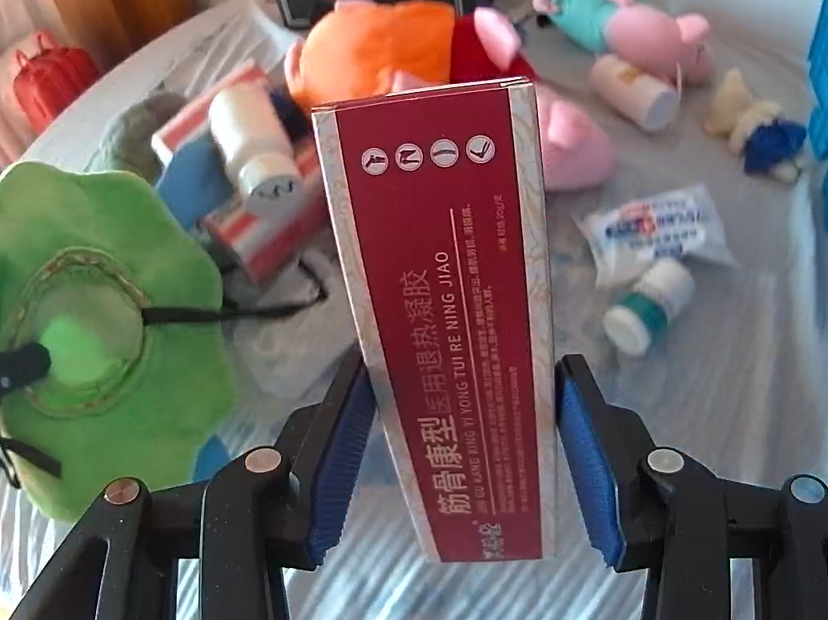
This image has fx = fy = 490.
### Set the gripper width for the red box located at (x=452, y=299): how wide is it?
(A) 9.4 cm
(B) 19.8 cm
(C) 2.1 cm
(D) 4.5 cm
(D)

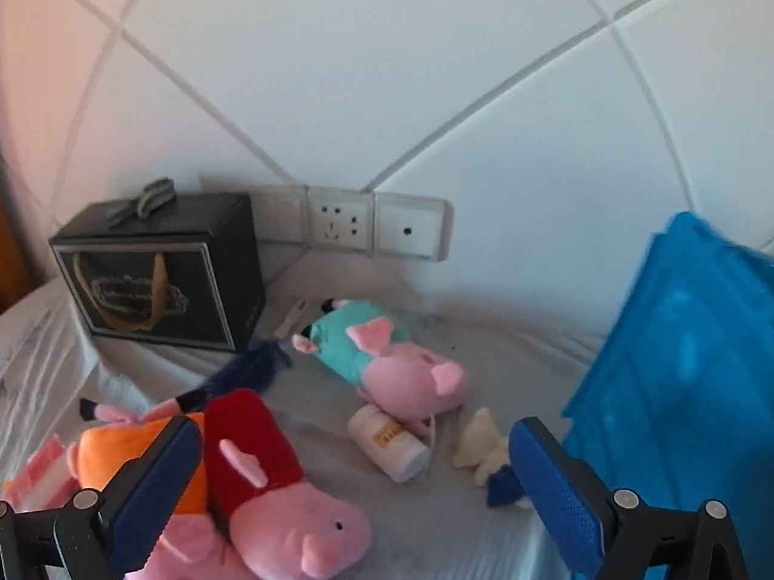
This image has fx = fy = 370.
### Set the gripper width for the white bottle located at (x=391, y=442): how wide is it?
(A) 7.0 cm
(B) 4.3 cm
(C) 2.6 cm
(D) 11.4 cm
(B)

